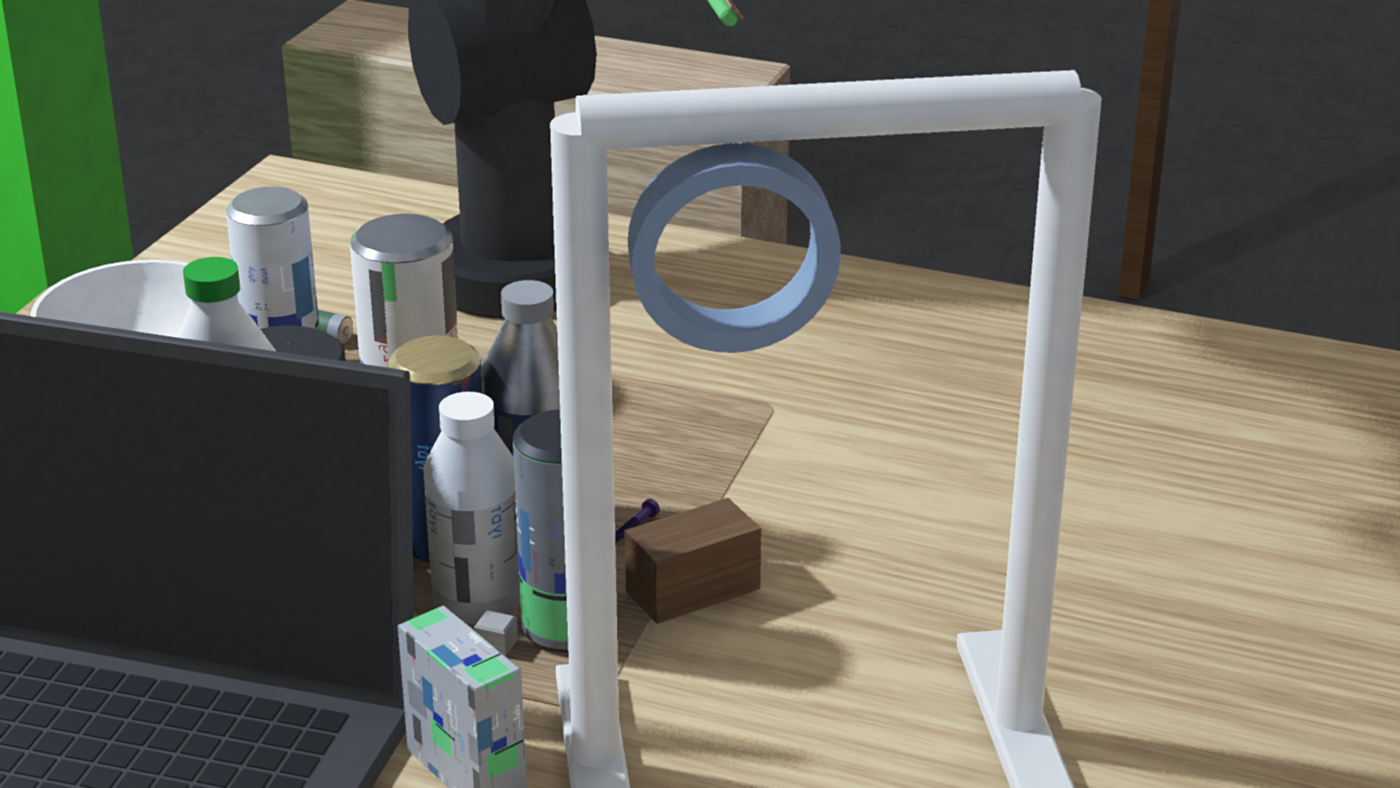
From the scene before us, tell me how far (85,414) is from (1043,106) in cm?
53.8

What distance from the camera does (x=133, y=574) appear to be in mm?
1271

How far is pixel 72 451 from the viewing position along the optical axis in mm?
1251

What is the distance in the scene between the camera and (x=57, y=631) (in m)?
1.300

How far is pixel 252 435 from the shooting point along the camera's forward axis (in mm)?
1216

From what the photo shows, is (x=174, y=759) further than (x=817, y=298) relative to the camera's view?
Yes

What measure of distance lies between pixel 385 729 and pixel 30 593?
0.223 metres

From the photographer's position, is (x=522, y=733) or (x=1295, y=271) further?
(x=1295, y=271)

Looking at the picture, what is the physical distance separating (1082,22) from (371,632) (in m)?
3.687

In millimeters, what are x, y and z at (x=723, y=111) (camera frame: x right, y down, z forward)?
(10, -126, 1036)

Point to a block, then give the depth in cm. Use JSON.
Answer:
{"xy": [498, 630], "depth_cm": 130.7}

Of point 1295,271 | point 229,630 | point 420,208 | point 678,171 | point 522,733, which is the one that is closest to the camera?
point 678,171

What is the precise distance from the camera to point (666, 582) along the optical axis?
133.1 cm

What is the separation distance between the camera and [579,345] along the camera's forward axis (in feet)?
3.559

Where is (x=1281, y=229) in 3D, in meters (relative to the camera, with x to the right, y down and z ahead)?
(0.974, -0.275, 3.886)

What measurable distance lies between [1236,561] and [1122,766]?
216 mm

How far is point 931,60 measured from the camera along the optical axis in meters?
4.521

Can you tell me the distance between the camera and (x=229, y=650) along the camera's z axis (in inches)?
50.09

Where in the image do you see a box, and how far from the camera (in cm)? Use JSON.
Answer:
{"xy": [461, 704], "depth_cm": 117.2}
